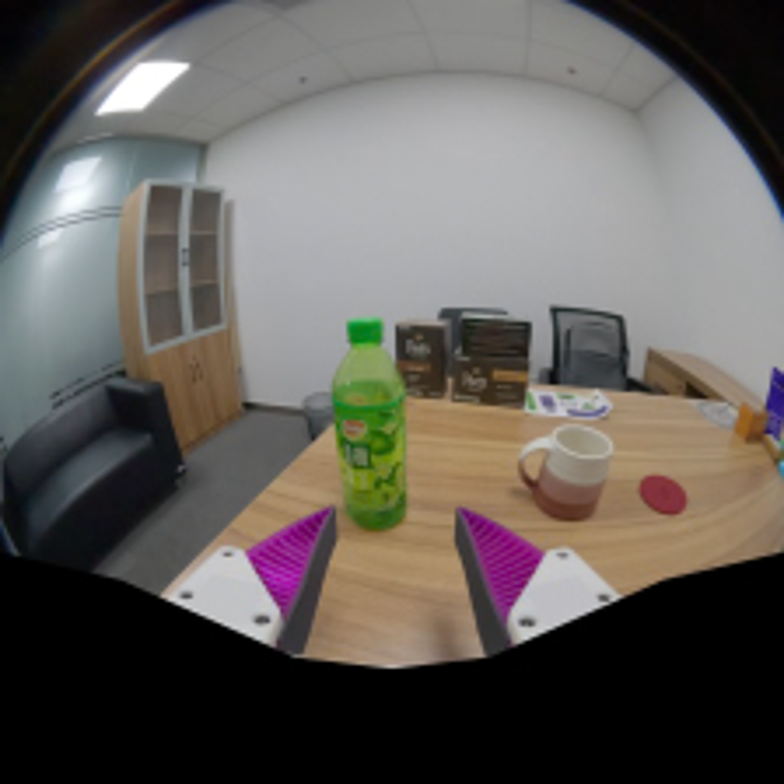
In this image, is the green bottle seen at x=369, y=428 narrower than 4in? yes
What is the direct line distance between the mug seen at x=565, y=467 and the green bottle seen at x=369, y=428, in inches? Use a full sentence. The distance from the mug seen at x=565, y=467 to the green bottle seen at x=369, y=428 is 7.3in.
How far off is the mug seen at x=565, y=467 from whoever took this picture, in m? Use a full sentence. Relative to the camera, the mug seen at x=565, y=467 sits at a depth of 0.249m.
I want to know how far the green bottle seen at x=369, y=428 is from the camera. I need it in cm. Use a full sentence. The estimated depth of the green bottle seen at x=369, y=428 from the camera is 23.8cm.
